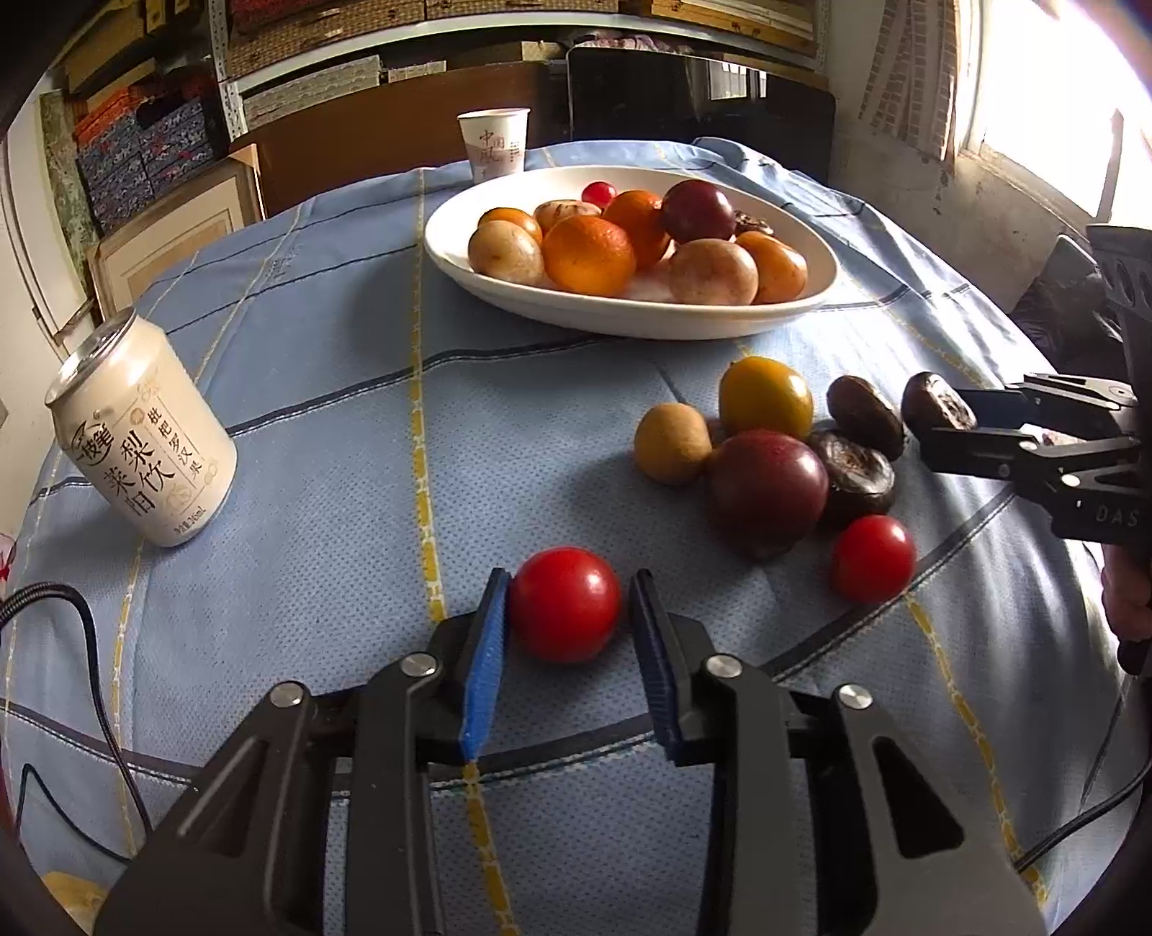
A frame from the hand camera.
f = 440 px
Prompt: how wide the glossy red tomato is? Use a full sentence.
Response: The estimated width of the glossy red tomato is 29mm.

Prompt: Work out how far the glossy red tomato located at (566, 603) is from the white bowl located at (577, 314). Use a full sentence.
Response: A string stretched from the glossy red tomato to the white bowl would measure 116mm.

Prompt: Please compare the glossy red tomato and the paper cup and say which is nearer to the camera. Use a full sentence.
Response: For the glossy red tomato versus the paper cup, closer to the camera is the glossy red tomato.

